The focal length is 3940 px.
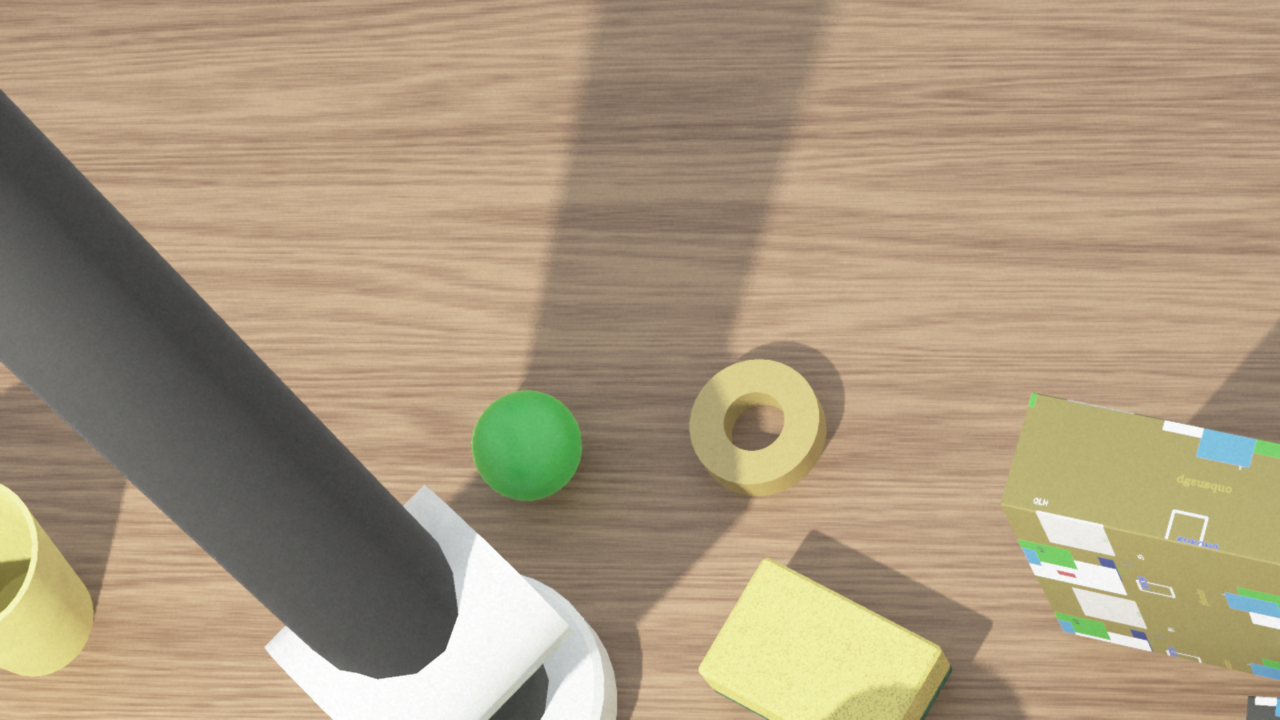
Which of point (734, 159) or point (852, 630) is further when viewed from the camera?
point (734, 159)

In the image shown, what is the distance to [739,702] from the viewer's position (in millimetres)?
1973

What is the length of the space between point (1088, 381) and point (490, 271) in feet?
1.081

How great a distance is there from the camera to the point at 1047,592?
1.893m

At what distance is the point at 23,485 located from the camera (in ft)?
6.973

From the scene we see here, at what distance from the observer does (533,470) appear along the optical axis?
200.4cm

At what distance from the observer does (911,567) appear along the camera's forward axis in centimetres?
198.6

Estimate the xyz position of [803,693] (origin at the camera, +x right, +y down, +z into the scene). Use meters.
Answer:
(0.080, 0.164, 1.938)

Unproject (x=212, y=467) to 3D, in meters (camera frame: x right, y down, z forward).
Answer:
(-0.181, 0.046, 1.672)

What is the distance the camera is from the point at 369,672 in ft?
6.027

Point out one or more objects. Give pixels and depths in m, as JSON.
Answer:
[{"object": "sponge", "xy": [820, 655], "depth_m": 1.943}]

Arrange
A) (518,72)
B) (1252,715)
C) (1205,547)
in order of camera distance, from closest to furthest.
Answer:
1. (1205,547)
2. (1252,715)
3. (518,72)

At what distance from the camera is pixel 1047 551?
5.984 feet

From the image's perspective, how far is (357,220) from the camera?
213.3 cm

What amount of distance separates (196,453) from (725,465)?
0.418 m

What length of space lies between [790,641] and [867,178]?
0.874ft

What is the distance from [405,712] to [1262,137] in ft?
1.774
